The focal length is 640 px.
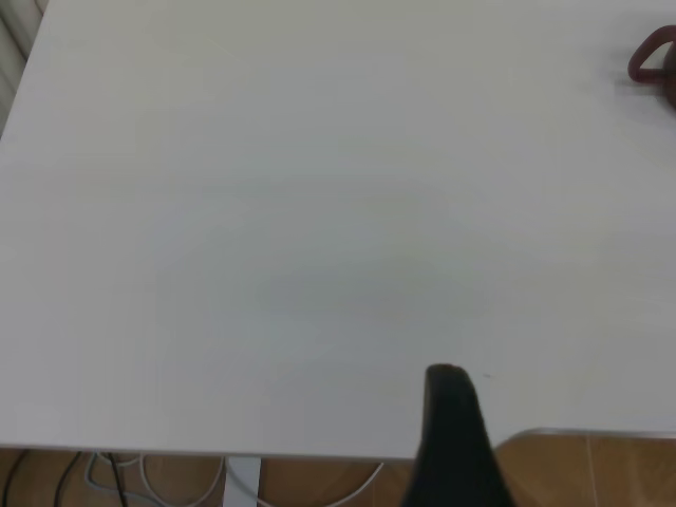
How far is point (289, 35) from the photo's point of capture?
1.977 feet

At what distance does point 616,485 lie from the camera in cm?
110.4

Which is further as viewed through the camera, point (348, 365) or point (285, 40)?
point (285, 40)

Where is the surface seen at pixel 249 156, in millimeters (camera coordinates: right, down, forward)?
(-80, -88, 543)

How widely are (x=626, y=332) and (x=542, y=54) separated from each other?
270 mm

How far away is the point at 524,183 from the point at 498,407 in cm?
18.9

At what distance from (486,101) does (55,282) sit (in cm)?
38.3

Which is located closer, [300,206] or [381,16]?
[300,206]

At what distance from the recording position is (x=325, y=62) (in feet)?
1.930

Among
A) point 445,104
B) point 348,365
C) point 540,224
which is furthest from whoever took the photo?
point 445,104

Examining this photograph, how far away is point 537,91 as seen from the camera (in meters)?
0.573

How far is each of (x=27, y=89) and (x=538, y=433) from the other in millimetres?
507

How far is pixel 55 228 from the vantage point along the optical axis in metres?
0.512

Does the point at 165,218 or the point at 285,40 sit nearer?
the point at 165,218

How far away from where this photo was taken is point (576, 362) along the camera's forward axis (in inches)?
18.10

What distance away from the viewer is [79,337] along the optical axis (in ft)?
1.548

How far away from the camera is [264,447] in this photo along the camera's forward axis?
1.433ft

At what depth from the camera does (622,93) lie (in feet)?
1.877

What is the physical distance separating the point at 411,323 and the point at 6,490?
1.000 metres

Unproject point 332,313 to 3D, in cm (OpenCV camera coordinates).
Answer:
(-1.0, 3.9, 47.9)

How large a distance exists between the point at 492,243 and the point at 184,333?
0.799ft

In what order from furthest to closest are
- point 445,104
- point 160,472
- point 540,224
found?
point 160,472
point 445,104
point 540,224

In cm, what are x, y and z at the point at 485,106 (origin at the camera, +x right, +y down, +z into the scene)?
(12.2, -13.6, 56.7)
